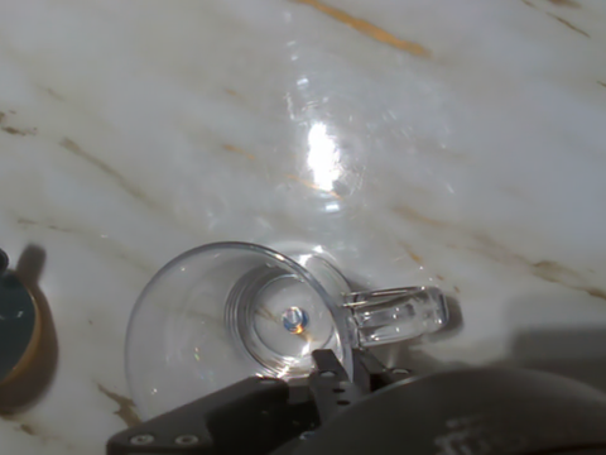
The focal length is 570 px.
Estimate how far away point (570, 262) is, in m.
0.304
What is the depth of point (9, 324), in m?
0.353
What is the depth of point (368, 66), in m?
0.333
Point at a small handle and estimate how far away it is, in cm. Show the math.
Location: (403, 314)
Endpoints: (392, 289), (401, 340)
Apparent span = √((401 - 392)² + (340 - 289)²) = 52 px
Real span ≈ 3.0 cm
Depth = focal length × real span / apparent span = 570 × 3.0 / 52 = 32.9 cm
